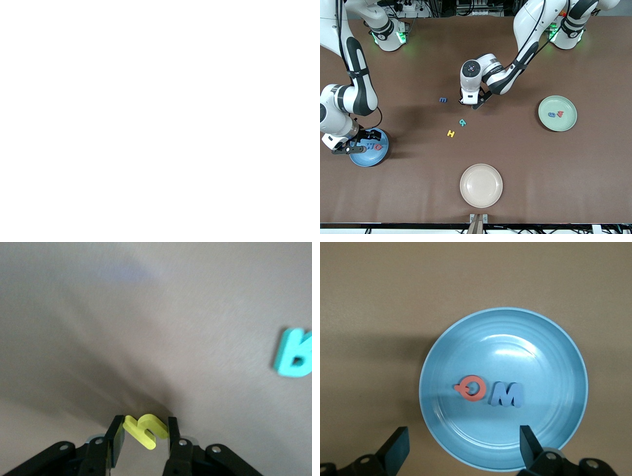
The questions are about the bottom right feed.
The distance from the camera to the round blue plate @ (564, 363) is 23.4 centimeters.
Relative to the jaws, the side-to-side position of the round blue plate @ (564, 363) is 12.0 centimeters to the right.
